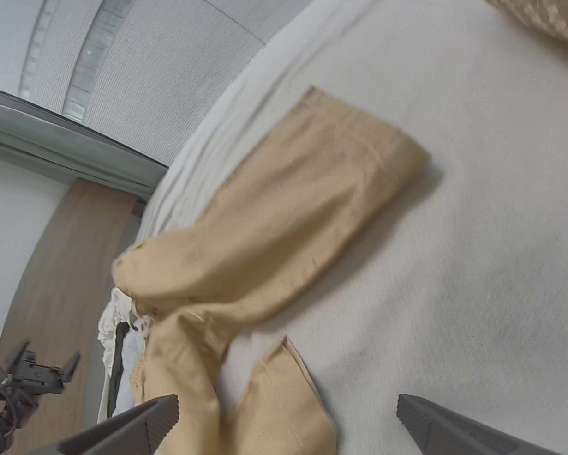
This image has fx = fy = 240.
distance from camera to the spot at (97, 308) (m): 0.853
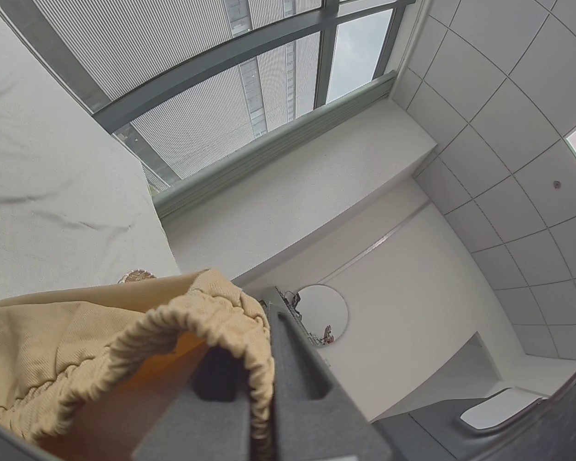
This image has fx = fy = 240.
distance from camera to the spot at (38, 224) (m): 0.377
